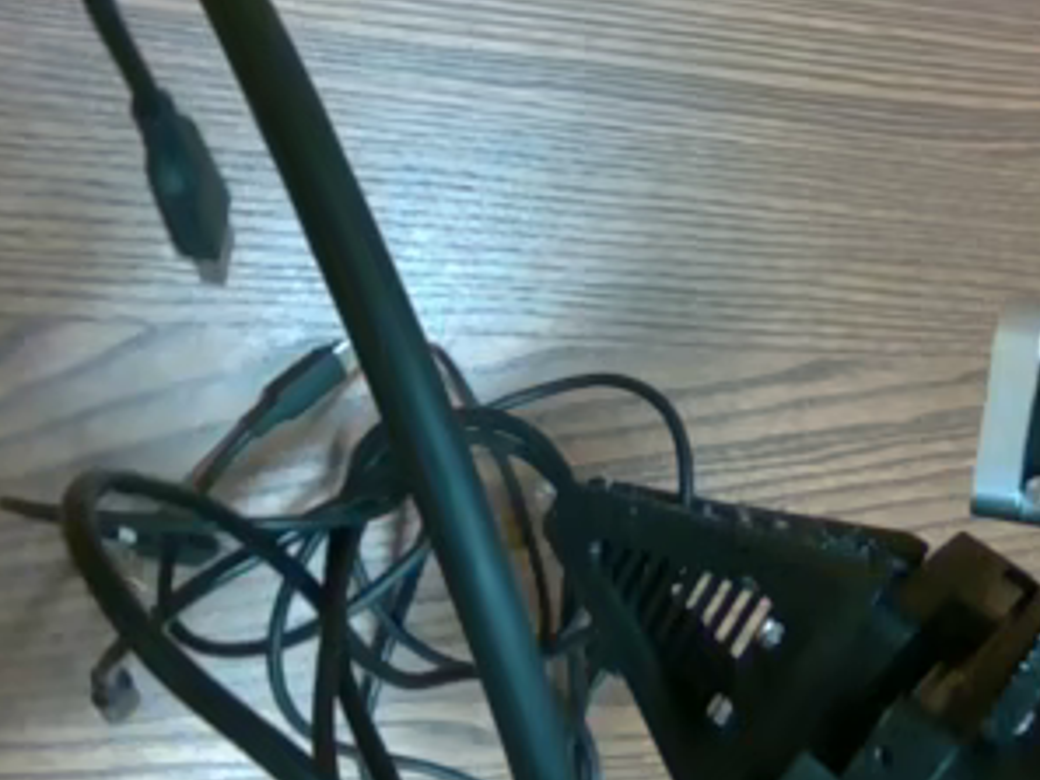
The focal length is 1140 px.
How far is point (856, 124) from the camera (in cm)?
41.2
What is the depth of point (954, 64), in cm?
42.3
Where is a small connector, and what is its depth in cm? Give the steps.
Pixel: (183, 169)
Opposite edges: (151, 99), (225, 277)
Size in the image = √((225 − 151)² + (277 − 99)²) = 193 px
Physical size ≈ 5.4 cm
Depth = focal length × physical size ÷ size in the image = 1140 × 5.4 ÷ 193 = 31.9 cm
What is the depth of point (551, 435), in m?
0.38
